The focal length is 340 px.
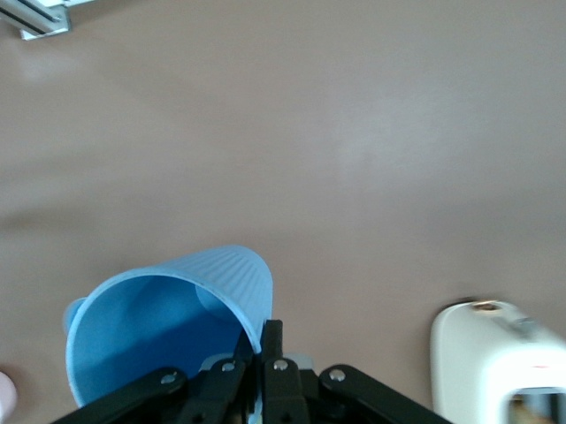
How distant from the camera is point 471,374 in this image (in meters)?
0.45

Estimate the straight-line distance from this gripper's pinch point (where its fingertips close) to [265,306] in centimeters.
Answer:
2.0

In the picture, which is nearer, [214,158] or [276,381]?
[276,381]

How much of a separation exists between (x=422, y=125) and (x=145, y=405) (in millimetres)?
553

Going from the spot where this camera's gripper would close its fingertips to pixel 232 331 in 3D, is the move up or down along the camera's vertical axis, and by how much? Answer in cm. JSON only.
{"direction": "down", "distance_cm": 2.0}

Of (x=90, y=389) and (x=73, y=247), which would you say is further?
(x=73, y=247)

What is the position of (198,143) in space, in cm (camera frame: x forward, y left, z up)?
(57.9, 14.7, 11.8)

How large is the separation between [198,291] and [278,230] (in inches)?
13.86

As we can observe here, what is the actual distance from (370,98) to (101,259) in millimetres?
544

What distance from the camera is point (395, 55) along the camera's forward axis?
21.18 inches

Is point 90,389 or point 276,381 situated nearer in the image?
point 276,381

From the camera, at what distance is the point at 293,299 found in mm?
593

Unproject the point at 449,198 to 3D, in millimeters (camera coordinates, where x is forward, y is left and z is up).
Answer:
(554, -267, 25)

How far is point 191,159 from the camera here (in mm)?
583

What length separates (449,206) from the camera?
0.56 meters

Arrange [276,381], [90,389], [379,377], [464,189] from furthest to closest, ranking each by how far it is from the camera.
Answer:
[379,377]
[464,189]
[90,389]
[276,381]

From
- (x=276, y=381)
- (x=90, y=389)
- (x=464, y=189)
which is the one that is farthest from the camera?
(x=464, y=189)

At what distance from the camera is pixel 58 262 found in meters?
0.62

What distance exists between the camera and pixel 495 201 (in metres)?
0.55

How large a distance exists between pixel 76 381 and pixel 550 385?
0.50m

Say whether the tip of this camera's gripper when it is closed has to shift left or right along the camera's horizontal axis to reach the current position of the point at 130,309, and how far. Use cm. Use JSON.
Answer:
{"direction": "left", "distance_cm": 6.9}

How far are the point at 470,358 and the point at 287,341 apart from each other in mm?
287

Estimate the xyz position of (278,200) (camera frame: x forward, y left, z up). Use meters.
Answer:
(0.578, 0.012, 0.022)

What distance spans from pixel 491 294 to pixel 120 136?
682mm

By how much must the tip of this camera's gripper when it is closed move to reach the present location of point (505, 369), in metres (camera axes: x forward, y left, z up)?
(0.250, -0.280, -0.131)

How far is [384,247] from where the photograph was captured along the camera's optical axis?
57.1cm

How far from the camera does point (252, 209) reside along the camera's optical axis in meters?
0.58
